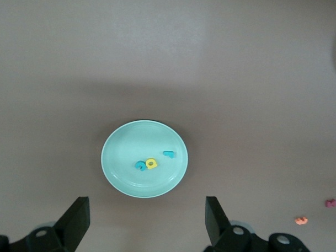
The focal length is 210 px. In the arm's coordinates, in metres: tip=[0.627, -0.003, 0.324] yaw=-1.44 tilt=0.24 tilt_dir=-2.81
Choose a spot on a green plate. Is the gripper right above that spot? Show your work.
Green plate: at (132, 144)
Going straight down, the gripper lands at: (148, 102)
Offset right in the picture ≈ -0.042 m
Offset up in the picture ≈ -0.096 m
Picture right, in the arm's axes = (cos(yaw), sin(yaw)) = (cos(-1.44), sin(-1.44)) = (0.130, -0.991)
Picture up, in the arm's axes = (-sin(yaw), cos(yaw)) = (0.991, 0.130)
Move = offset right * picture right + offset up * picture up = -0.042 * (0.130, -0.991) + (-0.096) * (0.991, 0.130) = (-0.101, 0.029) m
Goal = tip + move = (0.627, -0.003) + (-0.101, 0.029) = (0.526, 0.026) m
Distance to move = sqrt((-0.101)^2 + 0.029^2) = 0.105 m
Lined up (within 0.02 m)? 0.105 >= 0.02, so no
